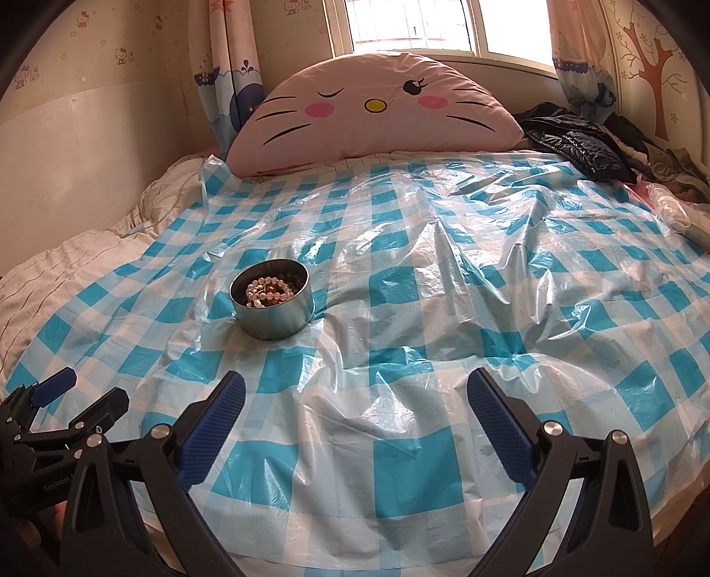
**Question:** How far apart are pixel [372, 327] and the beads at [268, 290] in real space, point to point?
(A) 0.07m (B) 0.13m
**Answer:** B

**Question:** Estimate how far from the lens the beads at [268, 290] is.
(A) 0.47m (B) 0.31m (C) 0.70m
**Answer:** B

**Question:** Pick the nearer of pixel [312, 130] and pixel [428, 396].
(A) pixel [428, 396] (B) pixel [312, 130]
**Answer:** A

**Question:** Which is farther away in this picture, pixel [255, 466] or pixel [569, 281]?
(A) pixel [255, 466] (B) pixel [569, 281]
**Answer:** B

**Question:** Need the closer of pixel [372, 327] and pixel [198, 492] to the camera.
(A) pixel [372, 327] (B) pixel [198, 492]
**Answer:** B

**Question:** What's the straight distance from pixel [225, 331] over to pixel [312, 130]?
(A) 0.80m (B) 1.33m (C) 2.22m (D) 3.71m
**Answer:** A

